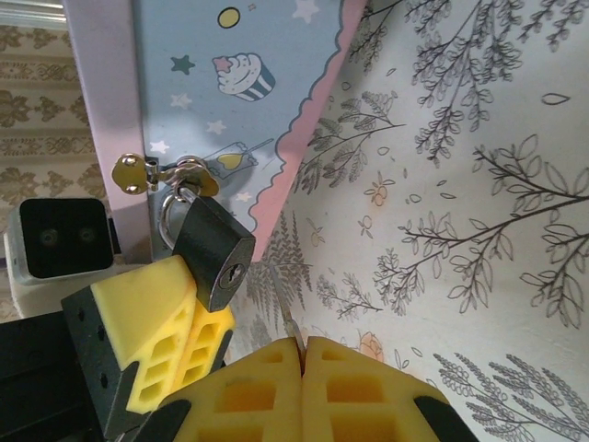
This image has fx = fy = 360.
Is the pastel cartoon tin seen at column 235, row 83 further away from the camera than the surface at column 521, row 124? Yes
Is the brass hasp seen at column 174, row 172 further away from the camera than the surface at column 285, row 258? No
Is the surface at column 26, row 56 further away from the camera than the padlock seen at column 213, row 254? Yes
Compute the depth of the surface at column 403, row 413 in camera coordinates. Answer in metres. Depth: 0.06 metres.
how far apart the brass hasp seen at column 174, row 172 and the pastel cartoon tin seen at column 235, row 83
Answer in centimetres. Somewhere around 4 centimetres.
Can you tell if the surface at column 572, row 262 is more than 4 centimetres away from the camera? Yes
